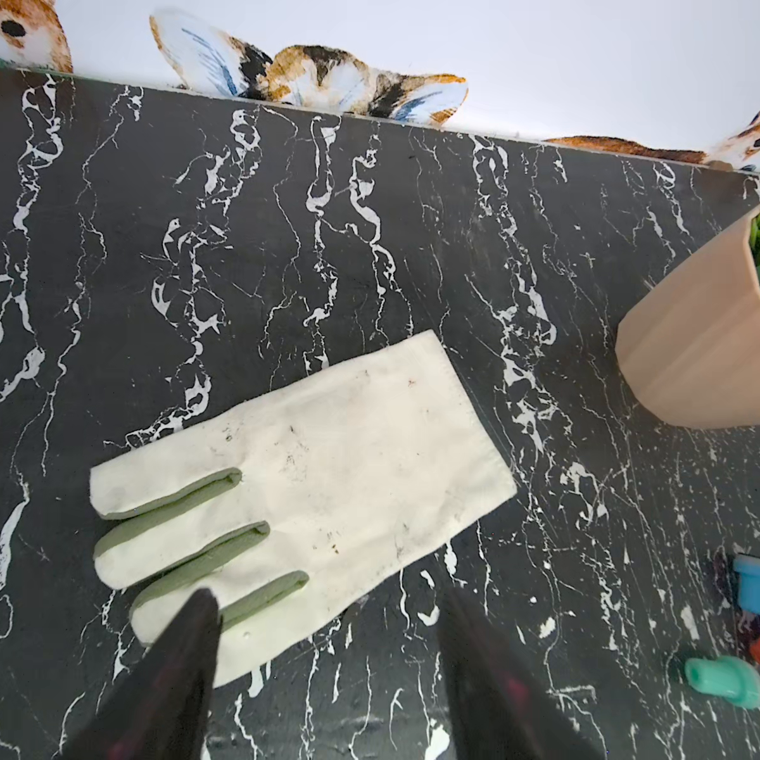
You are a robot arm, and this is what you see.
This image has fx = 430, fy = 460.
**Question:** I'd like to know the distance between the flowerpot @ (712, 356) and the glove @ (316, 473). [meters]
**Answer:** 0.27 m

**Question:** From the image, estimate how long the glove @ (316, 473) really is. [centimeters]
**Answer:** 22 cm

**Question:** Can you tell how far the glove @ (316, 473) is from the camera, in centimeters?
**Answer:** 27 cm

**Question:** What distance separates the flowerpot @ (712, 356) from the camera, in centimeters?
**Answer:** 28 cm

